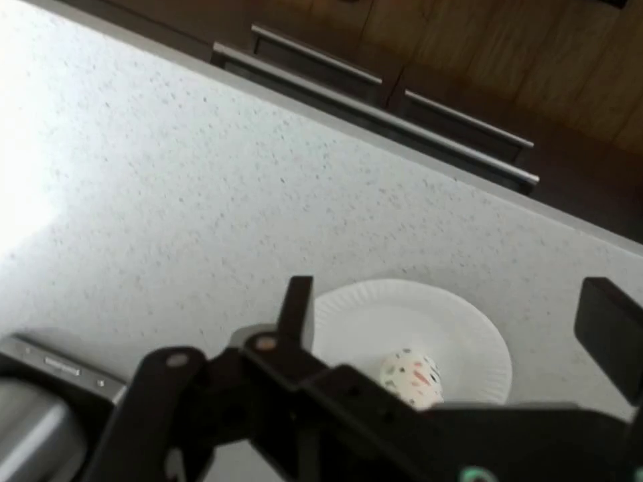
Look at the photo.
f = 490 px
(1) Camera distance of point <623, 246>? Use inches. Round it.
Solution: Point <623, 246> sits about 16 in away.
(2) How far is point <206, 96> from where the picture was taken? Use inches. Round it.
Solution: Estimated at 16 in.
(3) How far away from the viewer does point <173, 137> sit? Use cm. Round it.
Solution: Approximately 43 cm.
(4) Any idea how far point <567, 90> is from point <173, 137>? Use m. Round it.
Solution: That's roughly 1.04 m.
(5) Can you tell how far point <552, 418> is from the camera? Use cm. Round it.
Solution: Looks like 9 cm.
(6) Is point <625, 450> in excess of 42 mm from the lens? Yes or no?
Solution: Yes
